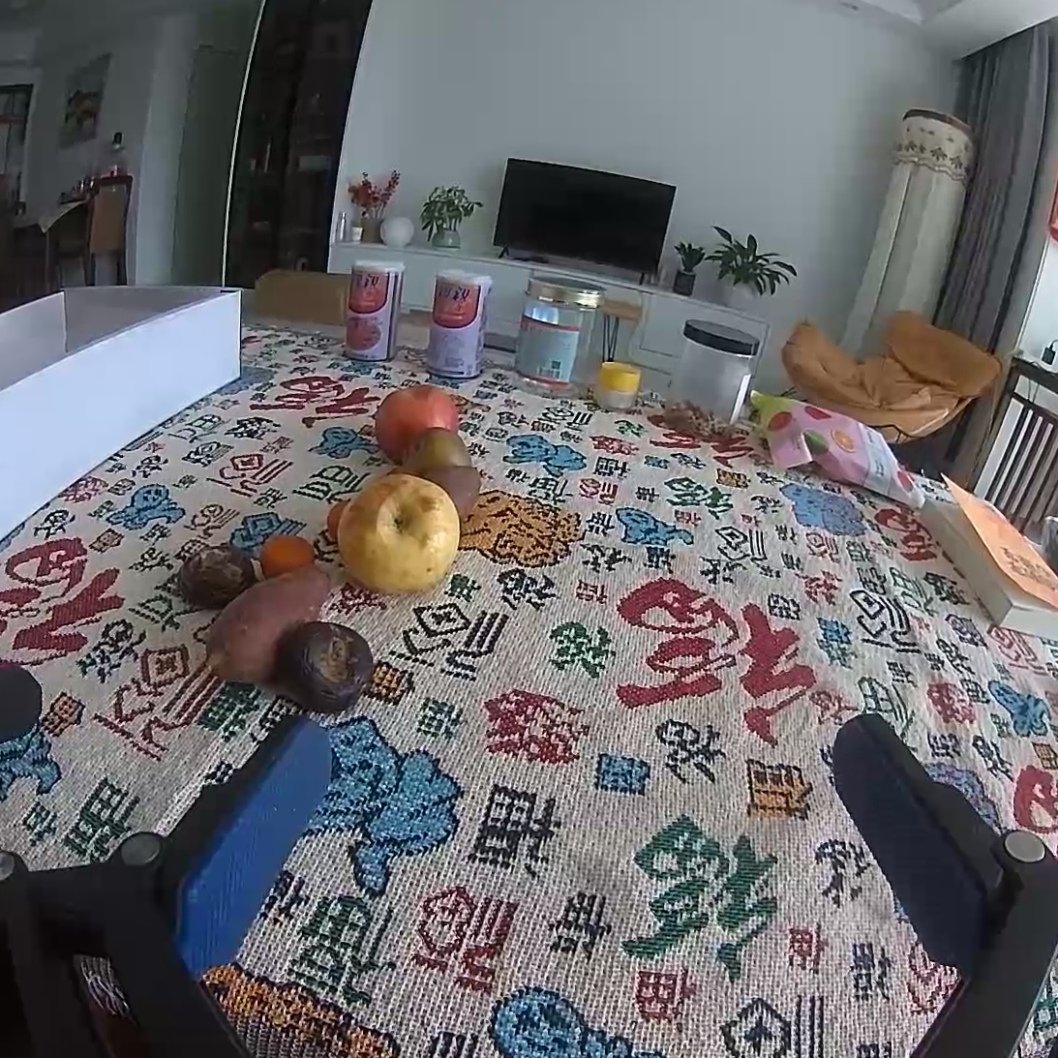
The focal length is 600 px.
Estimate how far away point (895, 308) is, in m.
2.329
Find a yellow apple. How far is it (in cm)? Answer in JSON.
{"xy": [399, 532], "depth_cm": 29.4}
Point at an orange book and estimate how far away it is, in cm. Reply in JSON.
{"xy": [1009, 568], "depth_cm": 43.0}
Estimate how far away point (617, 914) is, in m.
0.187
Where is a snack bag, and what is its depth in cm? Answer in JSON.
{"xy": [836, 453], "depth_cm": 57.8}
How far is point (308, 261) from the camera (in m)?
2.838
